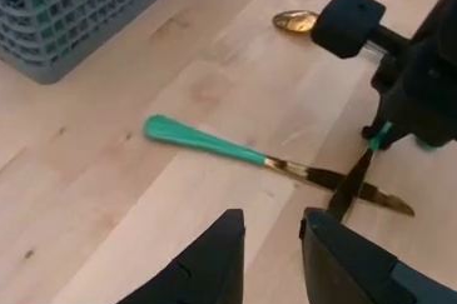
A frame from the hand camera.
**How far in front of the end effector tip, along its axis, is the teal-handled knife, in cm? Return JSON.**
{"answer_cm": 21.3}

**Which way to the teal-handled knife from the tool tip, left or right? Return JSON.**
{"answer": "left"}

